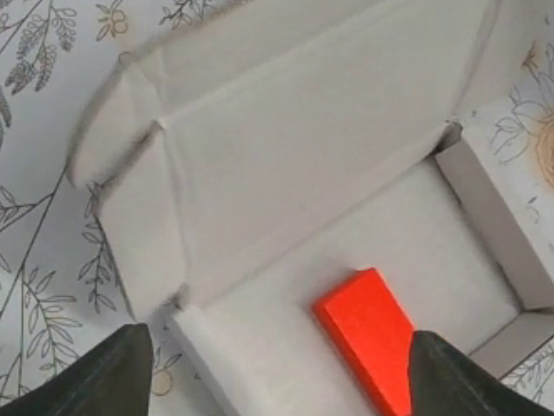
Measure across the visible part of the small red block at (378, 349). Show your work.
Actual size ≈ 2.7 cm
Opposite edges: (351, 367), (412, 327)
Apparent size = √((412 - 351)² + (367 - 327)²) = 73 px
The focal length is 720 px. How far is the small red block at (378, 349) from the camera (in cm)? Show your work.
Distance from the camera = focal length · actual size / apparent size = 720 · 2.7 / 73 = 26.6 cm
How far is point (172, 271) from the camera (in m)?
0.222
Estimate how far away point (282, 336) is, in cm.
25.8
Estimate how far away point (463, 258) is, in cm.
28.7
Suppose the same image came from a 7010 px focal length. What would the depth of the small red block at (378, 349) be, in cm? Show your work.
Distance from the camera = focal length · actual size / apparent size = 7010 · 2.7 / 73 = 259.3 cm
